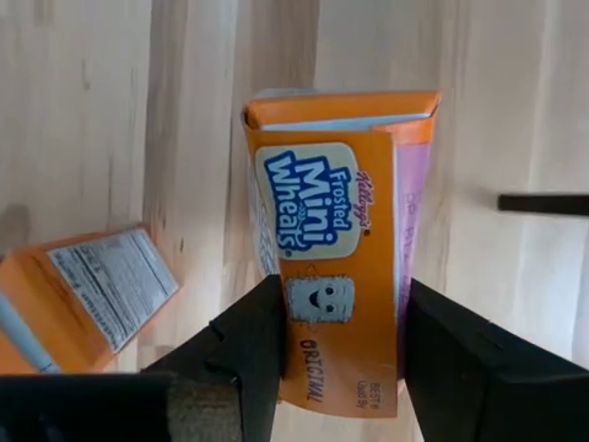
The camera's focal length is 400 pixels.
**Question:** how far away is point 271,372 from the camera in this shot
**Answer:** Approx. 84 mm.

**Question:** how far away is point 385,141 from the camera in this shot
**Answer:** Approx. 73 mm.

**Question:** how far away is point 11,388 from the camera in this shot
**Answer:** Approx. 36 mm.

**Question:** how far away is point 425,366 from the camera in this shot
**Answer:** Approx. 80 mm.

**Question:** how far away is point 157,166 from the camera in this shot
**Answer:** Approx. 216 mm.

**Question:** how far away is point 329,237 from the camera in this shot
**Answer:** Approx. 78 mm.

